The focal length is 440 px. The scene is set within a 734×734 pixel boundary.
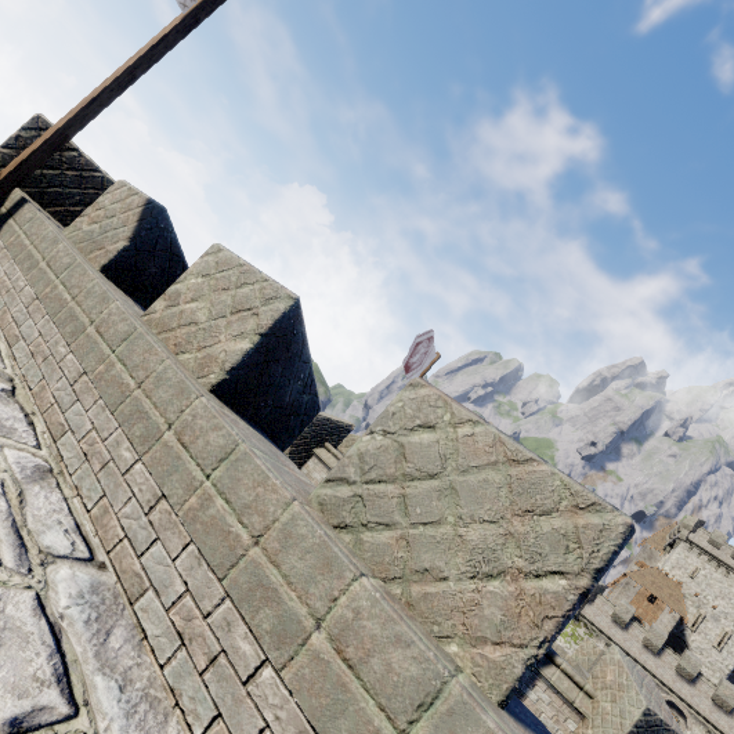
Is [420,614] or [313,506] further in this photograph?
[313,506]

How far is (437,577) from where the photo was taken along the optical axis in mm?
2095

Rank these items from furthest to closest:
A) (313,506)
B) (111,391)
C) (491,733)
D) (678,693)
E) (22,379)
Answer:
(678,693) → (22,379) → (111,391) → (313,506) → (491,733)

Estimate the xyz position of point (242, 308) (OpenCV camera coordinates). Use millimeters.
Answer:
(-997, -456, 3539)

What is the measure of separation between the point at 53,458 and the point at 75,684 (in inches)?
69.8

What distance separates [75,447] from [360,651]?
7.99ft

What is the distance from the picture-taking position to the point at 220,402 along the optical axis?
10.5ft

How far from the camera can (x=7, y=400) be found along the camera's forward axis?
10.6ft

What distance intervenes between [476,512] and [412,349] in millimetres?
10796

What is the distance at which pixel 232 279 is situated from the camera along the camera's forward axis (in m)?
3.76

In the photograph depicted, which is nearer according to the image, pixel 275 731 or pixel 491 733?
pixel 491 733

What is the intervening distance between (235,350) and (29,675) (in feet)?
7.13

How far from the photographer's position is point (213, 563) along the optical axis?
2.23 meters

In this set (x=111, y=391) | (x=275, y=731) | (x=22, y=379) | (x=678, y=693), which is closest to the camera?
(x=275, y=731)

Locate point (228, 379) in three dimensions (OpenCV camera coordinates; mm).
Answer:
(-1038, 101, 3300)

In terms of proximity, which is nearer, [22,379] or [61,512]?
[61,512]

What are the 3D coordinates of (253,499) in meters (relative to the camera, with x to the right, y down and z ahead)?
(-0.61, 0.71, 2.33)

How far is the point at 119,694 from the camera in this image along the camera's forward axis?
1.81 m

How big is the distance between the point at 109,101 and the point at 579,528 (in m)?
7.08

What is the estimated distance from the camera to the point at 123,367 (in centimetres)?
327

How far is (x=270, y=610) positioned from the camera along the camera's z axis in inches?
79.3

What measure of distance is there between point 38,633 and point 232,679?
828mm

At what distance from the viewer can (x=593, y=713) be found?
866 cm
